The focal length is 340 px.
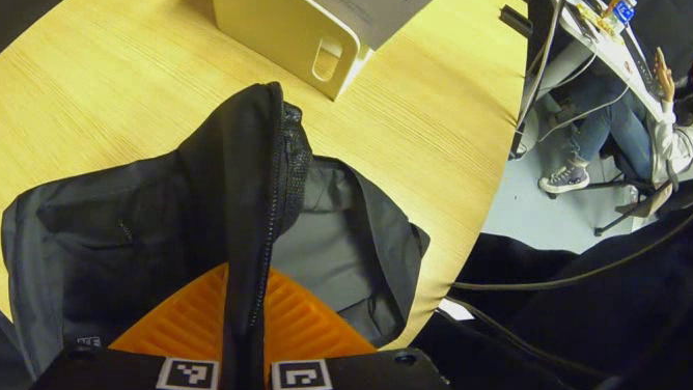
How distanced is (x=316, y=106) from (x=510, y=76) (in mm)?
382

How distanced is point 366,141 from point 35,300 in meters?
0.426

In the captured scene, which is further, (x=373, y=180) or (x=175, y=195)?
(x=373, y=180)

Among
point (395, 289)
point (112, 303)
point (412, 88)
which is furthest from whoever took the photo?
point (412, 88)

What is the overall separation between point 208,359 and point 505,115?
538 millimetres

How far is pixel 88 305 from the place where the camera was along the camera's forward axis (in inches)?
9.49

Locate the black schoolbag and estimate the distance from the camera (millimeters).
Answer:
(105, 245), 260 millimeters

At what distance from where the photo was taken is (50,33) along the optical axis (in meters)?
0.300

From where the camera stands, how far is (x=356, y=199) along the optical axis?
36.0 centimetres

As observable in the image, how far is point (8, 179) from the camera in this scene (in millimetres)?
257

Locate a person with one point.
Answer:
(674, 115)

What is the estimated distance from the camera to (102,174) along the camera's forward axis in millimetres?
270

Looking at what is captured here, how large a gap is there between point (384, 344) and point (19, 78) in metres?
0.647

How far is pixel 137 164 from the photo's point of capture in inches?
11.46

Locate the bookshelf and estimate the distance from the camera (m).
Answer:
(270,11), 0.298 m

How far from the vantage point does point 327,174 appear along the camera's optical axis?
35.2 centimetres

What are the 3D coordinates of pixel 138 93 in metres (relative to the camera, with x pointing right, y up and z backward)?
(-0.253, 0.140, -0.332)

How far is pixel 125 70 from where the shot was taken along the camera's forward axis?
0.331 metres

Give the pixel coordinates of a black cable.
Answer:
(561,14)

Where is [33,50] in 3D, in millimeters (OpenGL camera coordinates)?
(-463, 242, -287)

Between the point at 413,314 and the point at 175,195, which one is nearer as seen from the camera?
the point at 175,195

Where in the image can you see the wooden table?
(116,64)
